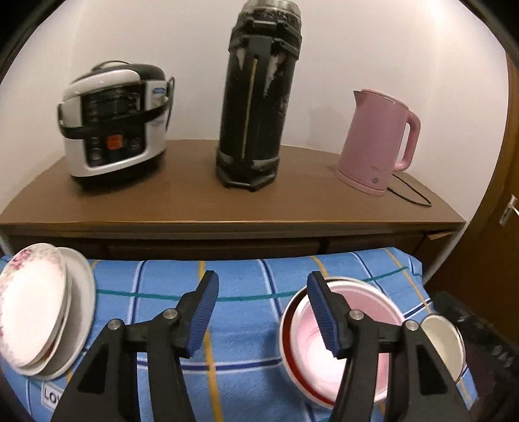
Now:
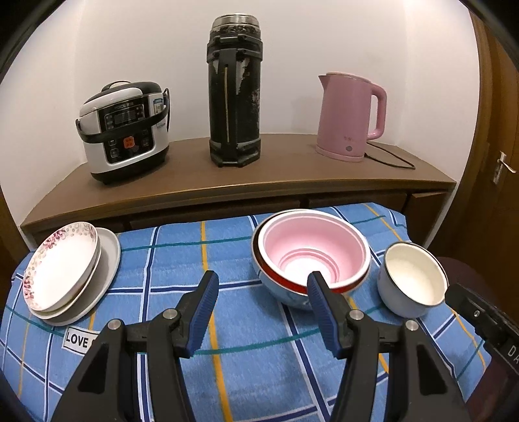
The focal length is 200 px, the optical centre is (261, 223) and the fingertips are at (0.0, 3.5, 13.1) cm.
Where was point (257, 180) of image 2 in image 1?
[275, 216]
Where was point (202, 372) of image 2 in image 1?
out of view
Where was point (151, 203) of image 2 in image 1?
[137, 230]
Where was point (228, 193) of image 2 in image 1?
[237, 230]
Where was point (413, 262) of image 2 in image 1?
[434, 331]
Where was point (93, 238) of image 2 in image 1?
[62, 277]
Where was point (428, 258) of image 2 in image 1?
[450, 329]
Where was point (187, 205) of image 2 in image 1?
[184, 240]
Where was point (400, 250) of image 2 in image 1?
[427, 322]
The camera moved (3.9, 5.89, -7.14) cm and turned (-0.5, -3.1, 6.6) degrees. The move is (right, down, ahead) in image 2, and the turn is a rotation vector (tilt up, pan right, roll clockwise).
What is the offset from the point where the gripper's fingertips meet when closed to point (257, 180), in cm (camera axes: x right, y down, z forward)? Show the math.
Same point in image 1: (275, 216)
Lens distortion: small
Corrected for the turn = (275, 216) rotated by (0.5, 3.1, -6.6) degrees = (285, 212)
Shift in y = 212 - 180 = 32 px
Pixels from centre = 212 - 223 = -11 px
Depth = (focal length * move down - pixels from centre * move ahead) / shift = (200 * 5.89 - (-11) * (-7.14)) / 32 = (1178 - 78.54) / 32 = 1099.46 / 32 = 34.4 cm
Right of the camera = (x - centre x) * depth / focal length = (257 - 261) * 34.4 / 200 = -0.7 cm
Down from the camera = (y - centre y) * depth / focal length = (180 - 223) * 34.4 / 200 = -7.4 cm
From the fingertips = (right, down, depth) - fingertips = (-0.7, -7.4, 34.4) - (0.0, 3.5, 13.1) = (-0.7, -10.9, 21.3) cm
Is that point where the fingertips would close? no
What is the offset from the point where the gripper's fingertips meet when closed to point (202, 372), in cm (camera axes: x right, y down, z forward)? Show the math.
Same point in image 1: out of view, so can't triangulate
Depth ~ 13.9 cm
Right of the camera ~ -5.4 cm
Down from the camera ~ 13.6 cm
From the fingertips = (right, down, depth) - fingertips = (-5.4, 13.6, 13.9) - (0.0, 3.5, 13.1) = (-5.4, 10.1, 0.8) cm
Is that point where the fingertips would close? no
